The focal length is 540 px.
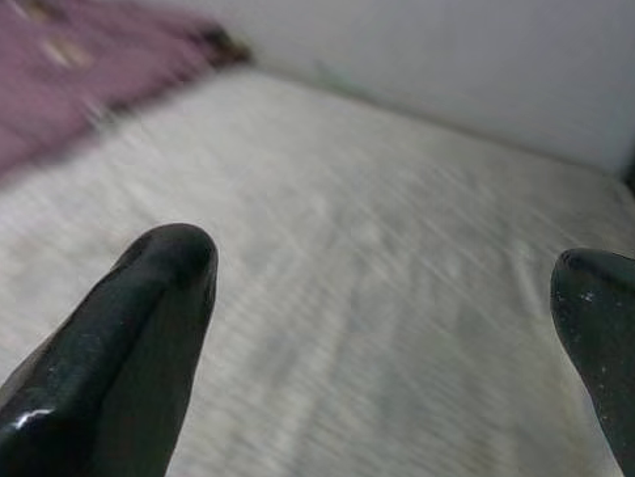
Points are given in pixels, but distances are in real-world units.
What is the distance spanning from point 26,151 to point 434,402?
2.350ft

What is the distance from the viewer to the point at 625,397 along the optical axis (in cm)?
7.6

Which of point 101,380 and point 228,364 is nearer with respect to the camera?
point 101,380

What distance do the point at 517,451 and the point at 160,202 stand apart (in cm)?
61.0

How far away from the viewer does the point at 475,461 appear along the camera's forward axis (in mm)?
549

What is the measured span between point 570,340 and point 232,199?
82.1cm

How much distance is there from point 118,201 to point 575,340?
816 mm

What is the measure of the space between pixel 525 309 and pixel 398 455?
1.188ft

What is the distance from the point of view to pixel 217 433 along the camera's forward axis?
0.521 meters

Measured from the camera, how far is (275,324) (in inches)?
26.10

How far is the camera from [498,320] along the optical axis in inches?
29.81

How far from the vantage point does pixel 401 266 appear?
820 millimetres

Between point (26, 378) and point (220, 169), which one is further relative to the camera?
point (220, 169)

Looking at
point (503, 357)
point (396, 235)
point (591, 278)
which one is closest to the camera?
point (591, 278)

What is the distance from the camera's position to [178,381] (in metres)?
0.087

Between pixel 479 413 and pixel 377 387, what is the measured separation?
122 millimetres

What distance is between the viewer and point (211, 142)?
105.5 centimetres

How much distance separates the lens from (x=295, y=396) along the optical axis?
57.6 cm

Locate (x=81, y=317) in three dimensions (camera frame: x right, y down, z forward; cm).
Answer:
(-3.1, 1.0, 7.2)

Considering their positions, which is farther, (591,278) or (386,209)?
(386,209)

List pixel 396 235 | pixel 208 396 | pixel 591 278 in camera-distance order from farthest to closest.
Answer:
1. pixel 396 235
2. pixel 208 396
3. pixel 591 278

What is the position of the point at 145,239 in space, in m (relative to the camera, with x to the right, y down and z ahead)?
(-0.030, 0.000, 0.096)

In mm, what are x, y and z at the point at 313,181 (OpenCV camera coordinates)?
(-6, -107, 998)
